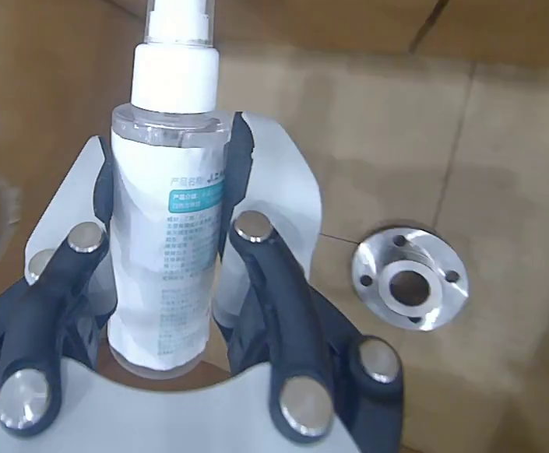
- the metal flange @ <408, 289> to the white spray bottle @ <165, 232> straight line (mm): 155
- 3D dist pixel <433, 242> to pixel <85, 9> (mm): 215
- the white spray bottle @ <165, 232> distance to camera (mm): 113
- sensor-to-metal flange @ <408, 289> distance (mm): 227
- distance camera to pixel <476, 370> (mm): 244
